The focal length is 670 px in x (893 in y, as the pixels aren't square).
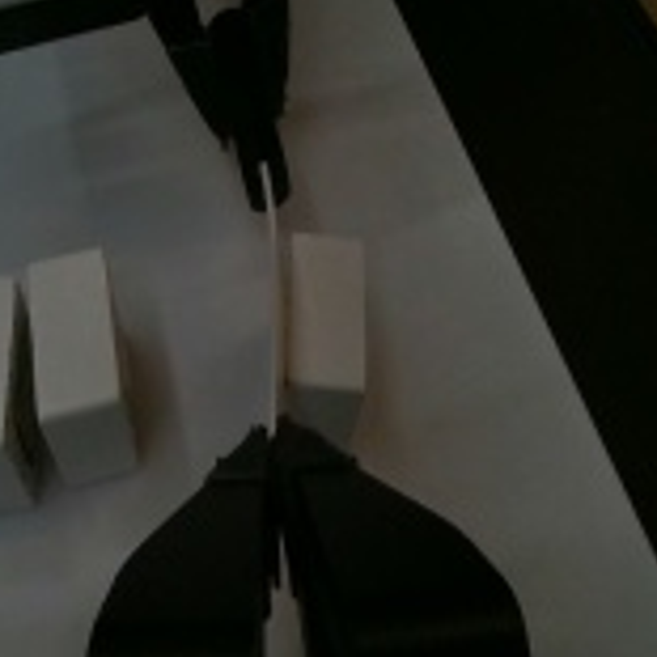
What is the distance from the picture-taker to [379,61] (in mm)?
226

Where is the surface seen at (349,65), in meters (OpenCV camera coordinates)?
(0.007, -0.066, 0.224)

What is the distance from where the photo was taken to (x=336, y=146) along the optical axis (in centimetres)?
21.0

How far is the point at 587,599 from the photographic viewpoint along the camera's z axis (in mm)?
167

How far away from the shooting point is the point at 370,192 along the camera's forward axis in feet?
0.672

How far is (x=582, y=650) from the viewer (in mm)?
162

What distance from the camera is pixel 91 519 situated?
156 mm

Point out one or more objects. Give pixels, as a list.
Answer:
- thin pale blade (273, 341)

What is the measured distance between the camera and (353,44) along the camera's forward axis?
0.228 metres

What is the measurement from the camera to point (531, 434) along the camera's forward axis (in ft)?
0.597
